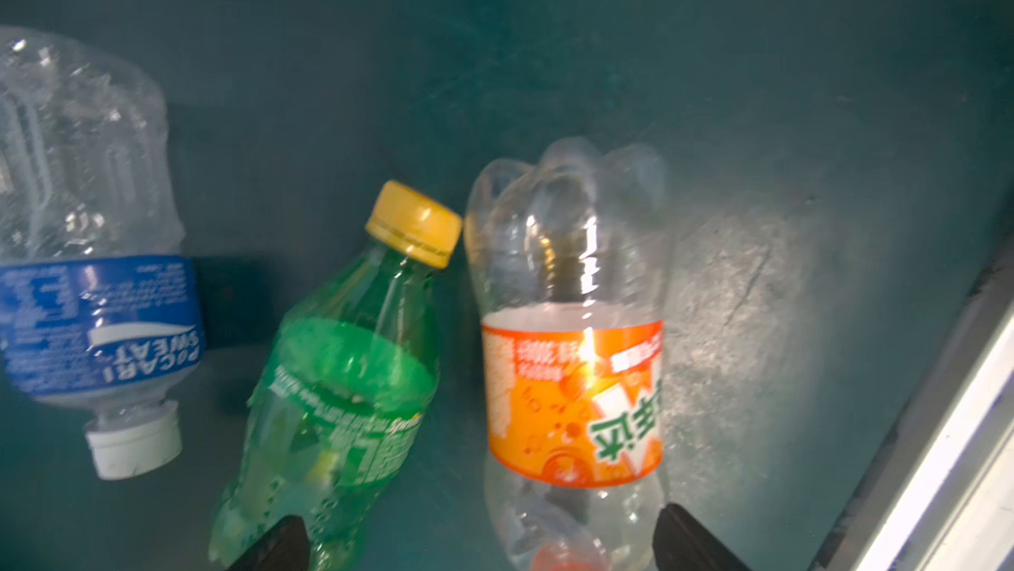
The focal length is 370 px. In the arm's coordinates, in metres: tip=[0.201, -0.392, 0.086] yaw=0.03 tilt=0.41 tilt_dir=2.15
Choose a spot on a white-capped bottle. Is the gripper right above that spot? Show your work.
White-capped bottle: pixel (56, 112)
Going straight down, the gripper lands at: (486, 479)
Gap right in the picture ≈ -0.143 m
Gap up in the picture ≈ 0.109 m
Picture right, in the arm's axes = (cos(yaw), sin(yaw)) = (cos(0.03), sin(0.03)) = (1.000, 0.030)
Picture up, in the arm's axes = (-sin(yaw), cos(yaw)) = (-0.030, 1.000)
Move = gap right · picture right + gap up · picture up = -0.143 · (1.000, 0.030) + 0.109 · (-0.030, 1.000) = (-0.146, 0.105) m
Target = tip + move = (0.201, -0.392) + (-0.146, 0.105) = (0.055, -0.287) m
Distance to move = √((-0.146)² + 0.105²) = 0.180 m
Lined up (within 0.02 m)? 0.180 ≥ 0.02, so no
